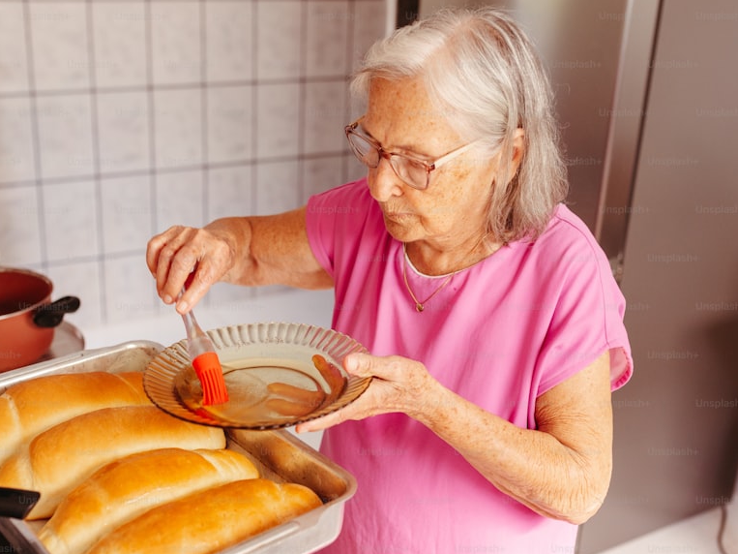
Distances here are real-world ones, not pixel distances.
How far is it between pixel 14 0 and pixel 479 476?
2.43m

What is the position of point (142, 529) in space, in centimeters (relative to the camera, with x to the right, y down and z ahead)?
(-19, 22, 70)

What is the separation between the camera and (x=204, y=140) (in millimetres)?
3230

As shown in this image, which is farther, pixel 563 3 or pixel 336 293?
pixel 563 3

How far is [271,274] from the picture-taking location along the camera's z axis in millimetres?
1364

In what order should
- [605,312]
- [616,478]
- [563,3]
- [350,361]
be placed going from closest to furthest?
[350,361] → [605,312] → [563,3] → [616,478]

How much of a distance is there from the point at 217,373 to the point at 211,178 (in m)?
2.49

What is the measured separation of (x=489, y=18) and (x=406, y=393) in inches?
19.2

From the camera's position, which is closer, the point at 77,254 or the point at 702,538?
the point at 702,538

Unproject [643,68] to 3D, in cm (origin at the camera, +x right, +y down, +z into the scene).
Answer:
(58, -44, 175)

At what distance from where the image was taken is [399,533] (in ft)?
3.86

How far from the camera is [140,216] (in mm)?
3193

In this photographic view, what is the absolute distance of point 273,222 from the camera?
1347 millimetres

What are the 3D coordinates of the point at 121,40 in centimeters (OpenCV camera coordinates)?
(-90, -86, 296)

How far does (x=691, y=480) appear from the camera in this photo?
2.39 metres

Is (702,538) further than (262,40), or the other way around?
(262,40)

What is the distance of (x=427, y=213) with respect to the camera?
1044mm

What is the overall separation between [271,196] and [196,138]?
0.42m

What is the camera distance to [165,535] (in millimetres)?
696

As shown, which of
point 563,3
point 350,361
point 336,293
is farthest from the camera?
point 563,3

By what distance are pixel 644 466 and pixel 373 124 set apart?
1.58 metres

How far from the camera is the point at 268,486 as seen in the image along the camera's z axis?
2.54 feet

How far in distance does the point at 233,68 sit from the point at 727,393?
210 cm
